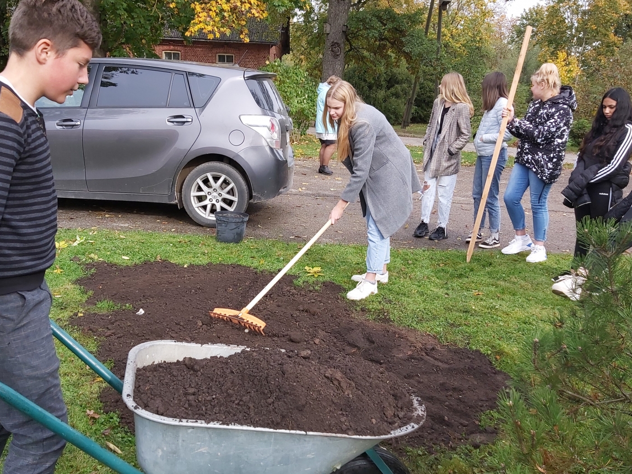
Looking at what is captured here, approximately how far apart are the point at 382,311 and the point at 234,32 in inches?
1265

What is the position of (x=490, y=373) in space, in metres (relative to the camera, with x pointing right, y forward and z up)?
(1.19, 4.10, -0.93)

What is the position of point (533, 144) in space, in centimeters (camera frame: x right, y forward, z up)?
(236, 655, 101)

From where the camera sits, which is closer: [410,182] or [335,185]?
[410,182]

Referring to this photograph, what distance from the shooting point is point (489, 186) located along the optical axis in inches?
266

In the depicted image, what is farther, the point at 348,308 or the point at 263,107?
the point at 263,107

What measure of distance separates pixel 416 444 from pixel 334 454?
1.22m

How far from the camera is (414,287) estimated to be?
574 centimetres

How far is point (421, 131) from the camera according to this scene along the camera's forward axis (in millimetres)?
28489

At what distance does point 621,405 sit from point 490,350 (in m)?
2.68

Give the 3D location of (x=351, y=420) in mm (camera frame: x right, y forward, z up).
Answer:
(142, 2413, -745)

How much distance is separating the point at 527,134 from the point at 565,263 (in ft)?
5.02

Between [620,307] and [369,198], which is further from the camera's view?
[369,198]

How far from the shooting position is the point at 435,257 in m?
6.82

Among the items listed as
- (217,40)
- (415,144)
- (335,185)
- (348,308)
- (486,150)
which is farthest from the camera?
(217,40)

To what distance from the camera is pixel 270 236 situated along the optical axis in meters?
7.31

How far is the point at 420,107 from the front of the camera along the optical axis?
3517 cm

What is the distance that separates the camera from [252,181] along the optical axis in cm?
729

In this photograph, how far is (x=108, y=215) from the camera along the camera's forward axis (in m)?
7.78

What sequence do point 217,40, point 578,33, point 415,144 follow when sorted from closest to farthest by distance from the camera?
point 415,144 < point 217,40 < point 578,33

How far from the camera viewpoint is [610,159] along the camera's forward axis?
5749mm

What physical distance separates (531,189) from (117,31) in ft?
44.8

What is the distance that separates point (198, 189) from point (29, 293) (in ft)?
18.1
